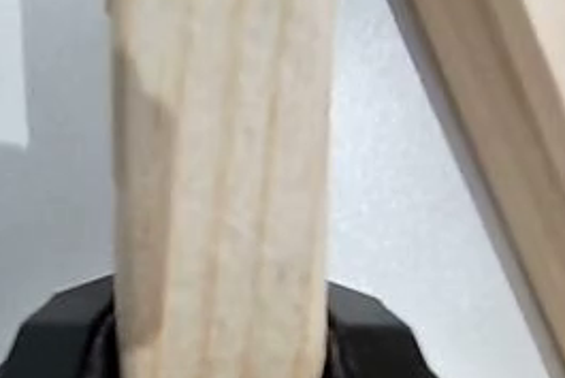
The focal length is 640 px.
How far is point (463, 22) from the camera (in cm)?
11.0
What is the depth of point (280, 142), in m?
0.067
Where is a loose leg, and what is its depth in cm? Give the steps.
Location: (216, 174)
Opposite edges: (118, 258), (325, 258)
Apparent size = 325 - 118 = 207 px
Actual size ≈ 2.2 cm
Depth = focal length * actual size / apparent size = 640 * 2.2 / 207 = 6.8 cm
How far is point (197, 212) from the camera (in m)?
0.067
